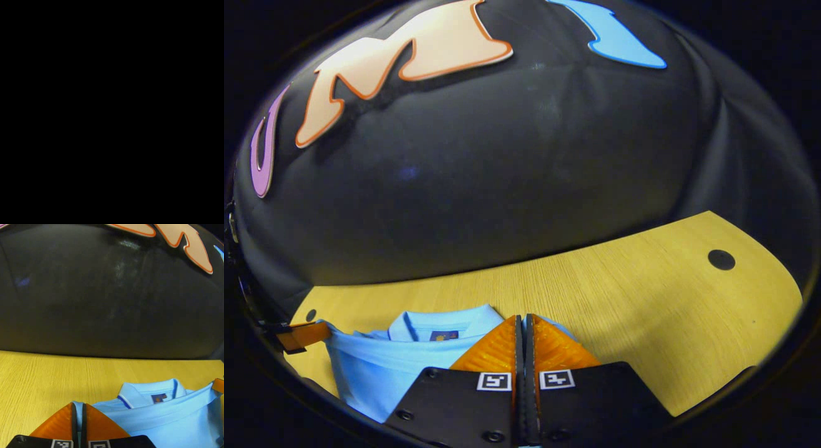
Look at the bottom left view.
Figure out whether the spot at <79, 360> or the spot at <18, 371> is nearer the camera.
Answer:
Looking at the spot at <18, 371> and the spot at <79, 360>, what sits nearer the lens is the spot at <18, 371>.
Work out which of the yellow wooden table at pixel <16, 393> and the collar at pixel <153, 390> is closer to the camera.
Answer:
Between the collar at pixel <153, 390> and the yellow wooden table at pixel <16, 393>, the nearer to the camera turns out to be the yellow wooden table.
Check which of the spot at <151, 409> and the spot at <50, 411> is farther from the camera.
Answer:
Ranking the spot at <151, 409> and the spot at <50, 411> by depth, the farther comes out as the spot at <151, 409>.
